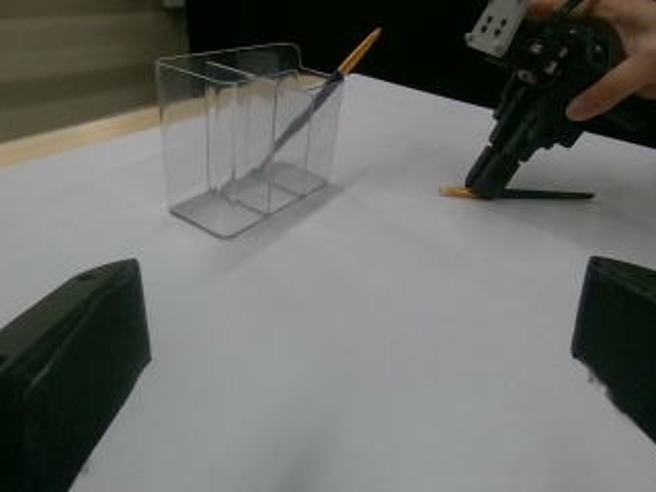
Depth estimate for the spot at x=197, y=107, please. Answer: 25.5 cm
Depth estimate for the spot at x=575, y=206, please. Answer: 39.7 cm
Depth estimate for the spot at x=138, y=97, please. Answer: 165.5 cm
Depth estimate for the spot at x=433, y=113, please. Answer: 58.3 cm
Depth estimate for the spot at x=238, y=316, please. Answer: 23.2 cm
Depth estimate for the spot at x=523, y=271, please. Answer: 30.0 cm
